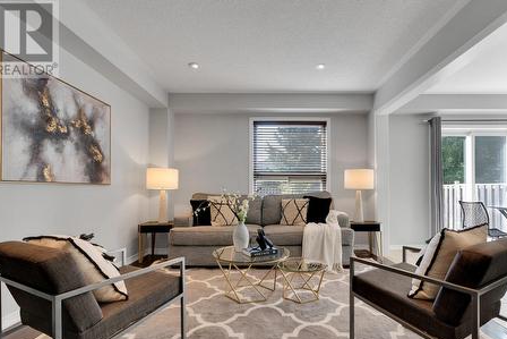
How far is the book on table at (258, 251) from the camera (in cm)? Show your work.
Edge pixels: (242, 252), (278, 249)
True size ~ 34.9 cm
Size in pixels = sqrt((278 - 242)**2 + (252 - 249)**2) = 36 px
Focal length ~ 270 px
Depth = focal length * true size / size in pixels = 270 * 34.9 / 36 = 261.8 cm
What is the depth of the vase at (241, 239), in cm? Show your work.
Edge pixels: (239, 222), (241, 251)
True size ~ 29.2 cm
Size in pixels = sqrt((241 - 239)**2 + (251 - 222)**2) = 29 px
Depth = focal length * true size / size in pixels = 270 * 29.2 / 29 = 271.9 cm
